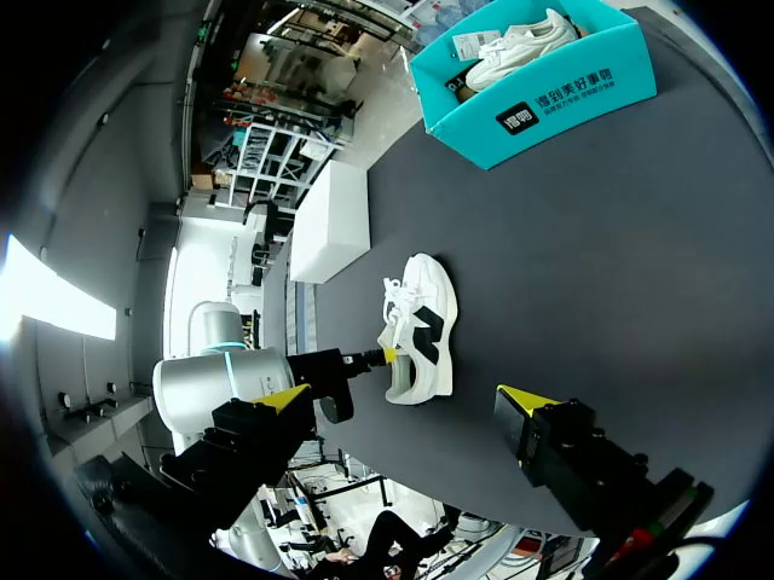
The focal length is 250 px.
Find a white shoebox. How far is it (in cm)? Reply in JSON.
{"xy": [331, 235], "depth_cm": 64.8}
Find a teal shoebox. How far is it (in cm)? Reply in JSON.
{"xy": [474, 123], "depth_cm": 31.0}
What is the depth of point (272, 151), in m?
3.484
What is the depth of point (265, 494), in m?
1.918
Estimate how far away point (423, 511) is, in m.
1.489
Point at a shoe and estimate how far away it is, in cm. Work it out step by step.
Position in the image: (420, 302)
Endpoints: (412, 403), (423, 254)
Size in pixels = sqrt((423 - 412)^2 + (403 - 254)^2) = 149 px
True size: about 28.1 cm
Depth = focal length * true size / size in pixels = 250 * 28.1 / 149 = 47.1 cm
